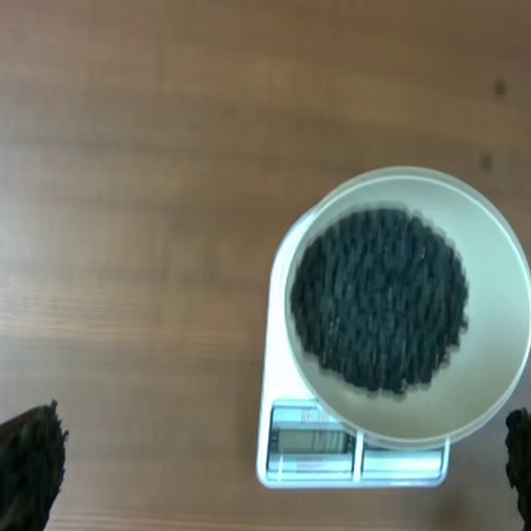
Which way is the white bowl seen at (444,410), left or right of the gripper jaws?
right
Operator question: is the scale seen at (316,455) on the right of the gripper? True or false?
true
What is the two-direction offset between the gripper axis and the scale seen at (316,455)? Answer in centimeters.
1.5 centimeters right / 20.9 centimeters down
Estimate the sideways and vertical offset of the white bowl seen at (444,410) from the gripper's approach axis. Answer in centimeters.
9.5 centimeters right / 14.5 centimeters down
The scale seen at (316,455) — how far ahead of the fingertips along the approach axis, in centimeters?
about 18.6 centimeters
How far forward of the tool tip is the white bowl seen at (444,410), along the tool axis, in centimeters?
about 16.3 centimeters
